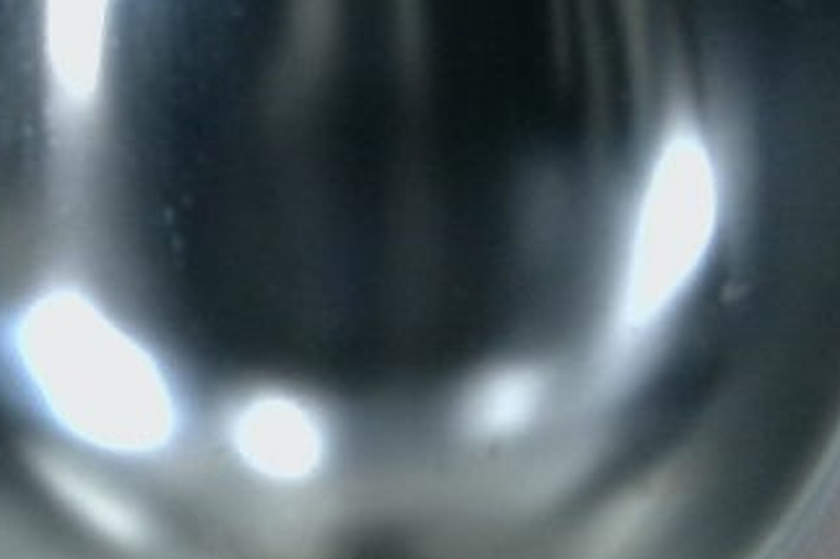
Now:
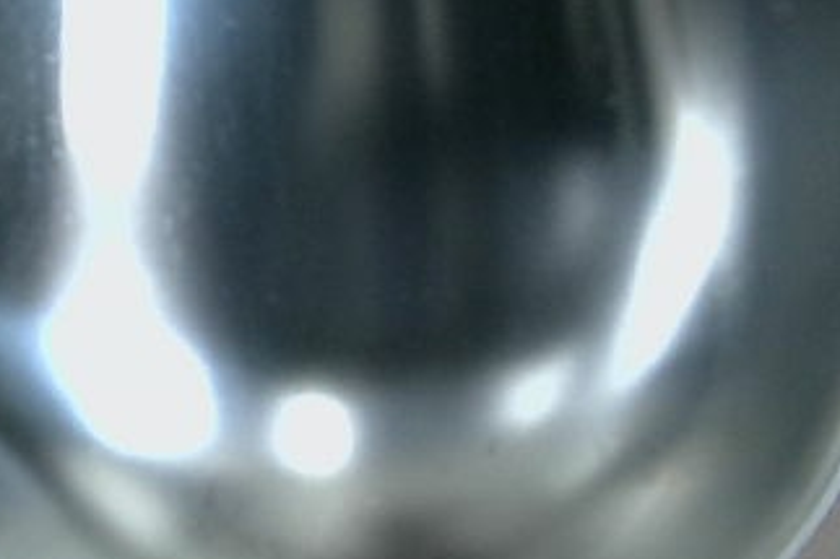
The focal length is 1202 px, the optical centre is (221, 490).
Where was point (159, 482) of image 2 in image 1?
moved
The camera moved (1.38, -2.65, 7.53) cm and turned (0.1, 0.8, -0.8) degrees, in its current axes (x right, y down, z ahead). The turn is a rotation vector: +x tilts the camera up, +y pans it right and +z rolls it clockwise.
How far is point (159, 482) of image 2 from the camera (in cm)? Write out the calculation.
Same point in image 1: it moved, so can't triangulate
Depth ~ 12.3 cm
